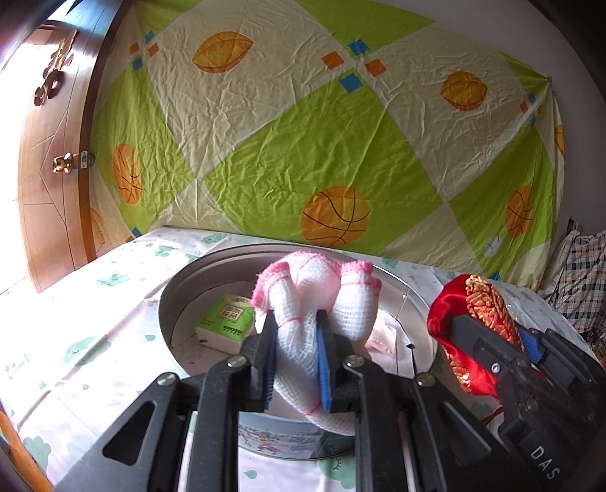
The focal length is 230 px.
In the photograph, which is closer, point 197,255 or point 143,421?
point 143,421

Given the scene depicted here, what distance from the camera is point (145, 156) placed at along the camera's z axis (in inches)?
17.53

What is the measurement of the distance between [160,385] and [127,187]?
0.639 m

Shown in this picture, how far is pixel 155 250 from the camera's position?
0.408 metres

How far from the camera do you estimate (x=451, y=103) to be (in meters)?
0.337

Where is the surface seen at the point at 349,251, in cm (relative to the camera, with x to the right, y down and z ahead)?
(12.3, -1.7, 52.4)

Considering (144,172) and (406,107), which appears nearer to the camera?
(406,107)

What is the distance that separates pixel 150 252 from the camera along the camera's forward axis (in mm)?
397

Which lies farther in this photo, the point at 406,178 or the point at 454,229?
the point at 454,229

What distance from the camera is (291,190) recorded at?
0.460 meters

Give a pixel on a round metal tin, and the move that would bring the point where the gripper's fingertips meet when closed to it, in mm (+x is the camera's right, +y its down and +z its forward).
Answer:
[178,288], offset (-125, -4, 91)

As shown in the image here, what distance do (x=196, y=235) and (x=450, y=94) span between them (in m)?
0.682

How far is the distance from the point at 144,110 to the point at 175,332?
0.551 m

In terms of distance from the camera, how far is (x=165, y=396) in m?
0.057

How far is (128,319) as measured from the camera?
22.0 cm

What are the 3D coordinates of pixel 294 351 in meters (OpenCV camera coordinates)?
(-0.001, 0.040, 0.095)

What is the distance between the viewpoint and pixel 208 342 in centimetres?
20.1

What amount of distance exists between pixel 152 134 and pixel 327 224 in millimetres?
478
